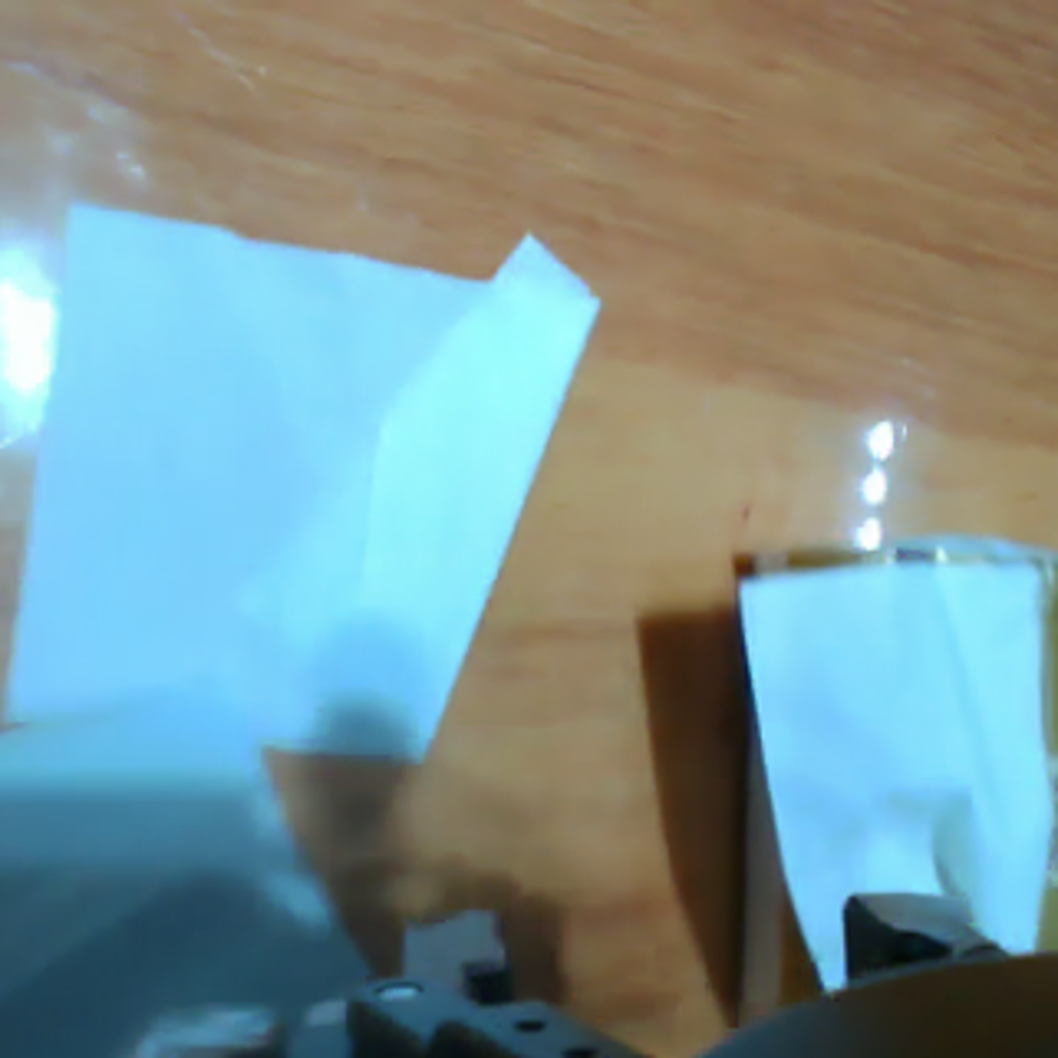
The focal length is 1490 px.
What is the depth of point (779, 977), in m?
0.369
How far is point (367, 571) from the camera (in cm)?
35.8
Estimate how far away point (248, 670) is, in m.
0.349
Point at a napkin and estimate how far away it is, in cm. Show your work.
Position in the image: (308, 393)
Edge pixels: (277, 744), (327, 255)
Size in the image = sqrt((327 - 277)**2 + (744 - 255)**2) = 492 px
True size ~ 11.6 cm
Distance from the camera = focal length * true size / size in the image = 1490 * 11.6 / 492 = 35.1 cm
